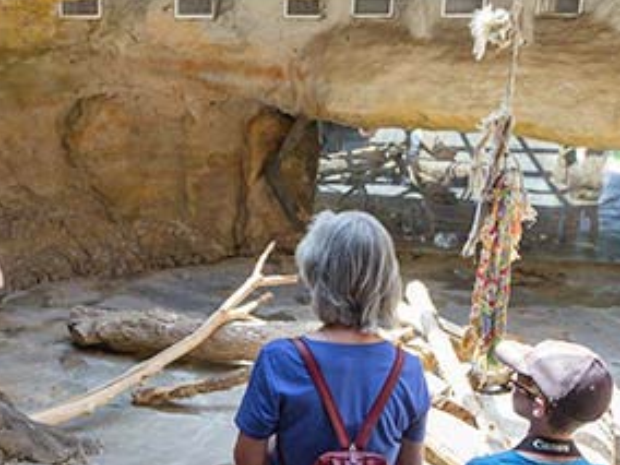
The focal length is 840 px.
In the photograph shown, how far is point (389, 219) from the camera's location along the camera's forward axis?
13918 millimetres

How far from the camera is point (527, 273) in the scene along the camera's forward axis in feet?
39.0

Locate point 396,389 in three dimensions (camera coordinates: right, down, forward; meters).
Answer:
(0.19, 0.36, 1.92)

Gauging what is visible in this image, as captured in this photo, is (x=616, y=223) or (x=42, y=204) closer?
(x=42, y=204)

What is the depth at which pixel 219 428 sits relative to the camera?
5.16 meters

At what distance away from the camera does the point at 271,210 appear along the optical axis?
12.2 metres

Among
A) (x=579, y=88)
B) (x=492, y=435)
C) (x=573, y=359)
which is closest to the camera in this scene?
(x=573, y=359)

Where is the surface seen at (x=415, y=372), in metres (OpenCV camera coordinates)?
(0.24, 0.34, 2.00)

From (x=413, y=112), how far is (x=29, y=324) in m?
4.78

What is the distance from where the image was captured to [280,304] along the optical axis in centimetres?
995

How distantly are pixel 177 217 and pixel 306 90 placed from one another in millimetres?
2697

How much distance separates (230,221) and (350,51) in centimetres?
329

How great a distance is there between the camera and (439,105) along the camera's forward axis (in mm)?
9548

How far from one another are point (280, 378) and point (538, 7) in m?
8.61

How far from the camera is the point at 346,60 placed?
978 cm

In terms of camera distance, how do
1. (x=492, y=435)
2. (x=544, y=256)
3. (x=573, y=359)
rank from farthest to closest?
(x=544, y=256)
(x=492, y=435)
(x=573, y=359)

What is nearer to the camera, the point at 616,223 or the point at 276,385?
the point at 276,385

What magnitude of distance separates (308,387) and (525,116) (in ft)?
25.8

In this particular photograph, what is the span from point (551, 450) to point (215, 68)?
8.88 m

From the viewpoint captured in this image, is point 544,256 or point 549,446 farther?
point 544,256

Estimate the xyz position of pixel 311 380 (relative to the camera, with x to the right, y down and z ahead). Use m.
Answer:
(0.00, 0.34, 1.87)

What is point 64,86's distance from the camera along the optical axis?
33.6 feet

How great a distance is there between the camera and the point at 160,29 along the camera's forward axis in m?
9.75
